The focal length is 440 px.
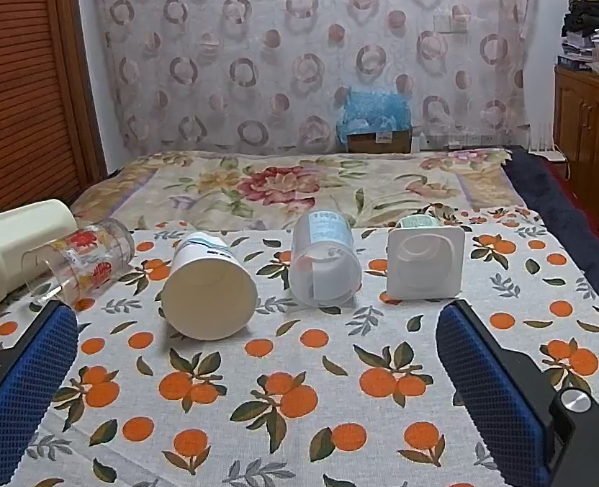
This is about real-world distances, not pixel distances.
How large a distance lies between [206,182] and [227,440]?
1.22 metres

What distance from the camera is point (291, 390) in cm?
28.7

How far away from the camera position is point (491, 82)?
1963 millimetres

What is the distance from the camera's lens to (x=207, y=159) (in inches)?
62.58

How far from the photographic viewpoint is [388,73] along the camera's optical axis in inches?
81.13

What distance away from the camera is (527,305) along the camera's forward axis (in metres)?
0.34

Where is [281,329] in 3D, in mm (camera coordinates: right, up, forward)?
(-14, -68, 346)

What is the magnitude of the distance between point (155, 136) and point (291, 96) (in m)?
0.80

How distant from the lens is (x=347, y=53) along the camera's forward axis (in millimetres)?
2038

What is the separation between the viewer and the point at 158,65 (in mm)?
2145

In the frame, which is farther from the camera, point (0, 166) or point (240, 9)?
point (240, 9)

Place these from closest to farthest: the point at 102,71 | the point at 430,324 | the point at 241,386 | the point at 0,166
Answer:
the point at 241,386 < the point at 430,324 < the point at 0,166 < the point at 102,71

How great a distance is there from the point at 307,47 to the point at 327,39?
0.359 ft

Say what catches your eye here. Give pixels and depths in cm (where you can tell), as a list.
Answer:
- white paper cup [209, 292]: 32.2 cm
- clear plastic cup [325, 263]
- printed glass [87, 259]
- cream tumbler [4, 252]: 35.8 cm
- white-green square cup [425, 263]: 35.3 cm

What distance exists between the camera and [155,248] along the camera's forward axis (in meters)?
0.48

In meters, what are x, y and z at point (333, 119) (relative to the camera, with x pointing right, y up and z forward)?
(0.180, 0.629, 2.201)

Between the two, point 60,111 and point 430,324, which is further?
point 60,111

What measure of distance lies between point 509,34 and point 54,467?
2.32 m
